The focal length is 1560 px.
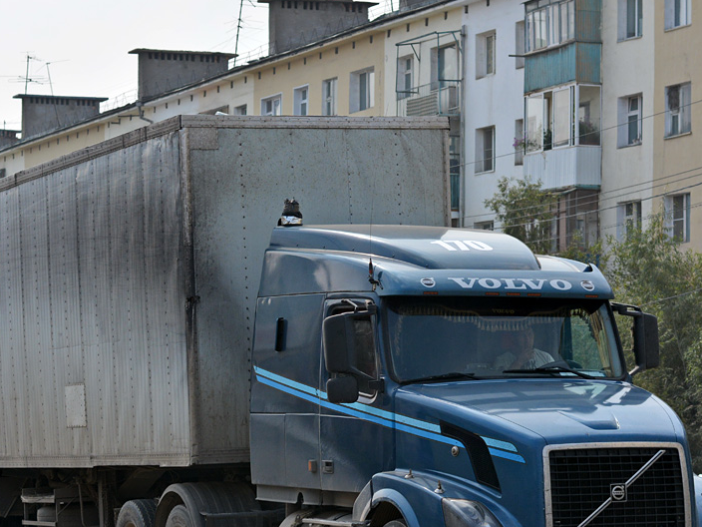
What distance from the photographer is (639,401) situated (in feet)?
34.2

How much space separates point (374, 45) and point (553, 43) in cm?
938

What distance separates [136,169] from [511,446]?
5.07m

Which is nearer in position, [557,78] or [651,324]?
[651,324]

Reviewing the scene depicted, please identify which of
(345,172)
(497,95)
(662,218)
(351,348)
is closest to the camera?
(351,348)

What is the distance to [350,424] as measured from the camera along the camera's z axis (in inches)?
434

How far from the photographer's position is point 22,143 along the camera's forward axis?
2792 inches

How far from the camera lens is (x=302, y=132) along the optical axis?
13.1 m

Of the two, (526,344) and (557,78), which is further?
(557,78)

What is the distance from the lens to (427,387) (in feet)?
34.8

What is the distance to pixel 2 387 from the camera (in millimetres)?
16257

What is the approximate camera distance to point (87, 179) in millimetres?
14393

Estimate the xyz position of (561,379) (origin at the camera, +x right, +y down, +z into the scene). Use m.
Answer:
(1.46, 0.81, 10.85)

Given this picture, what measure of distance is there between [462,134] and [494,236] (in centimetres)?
3635

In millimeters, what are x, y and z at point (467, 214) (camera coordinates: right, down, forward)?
(3536, -1501, 47808)

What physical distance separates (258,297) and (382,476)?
7.94 ft

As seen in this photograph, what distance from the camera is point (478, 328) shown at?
35.8 ft

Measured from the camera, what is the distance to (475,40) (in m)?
47.5

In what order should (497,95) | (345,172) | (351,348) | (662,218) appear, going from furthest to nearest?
(497,95) > (662,218) > (345,172) > (351,348)

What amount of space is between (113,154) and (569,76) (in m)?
30.2

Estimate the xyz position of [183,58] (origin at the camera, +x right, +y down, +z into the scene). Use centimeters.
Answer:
(-706, -866, 6631)

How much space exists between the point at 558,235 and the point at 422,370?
108ft

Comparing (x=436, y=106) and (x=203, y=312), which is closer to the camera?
(x=203, y=312)
